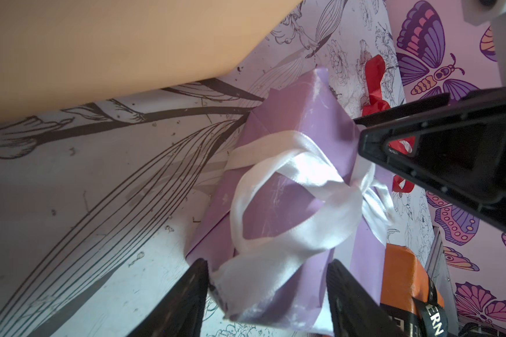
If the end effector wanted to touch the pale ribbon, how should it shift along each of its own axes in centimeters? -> right 0.3 centimeters, up 4.4 centimeters, forward 2.7 centimeters
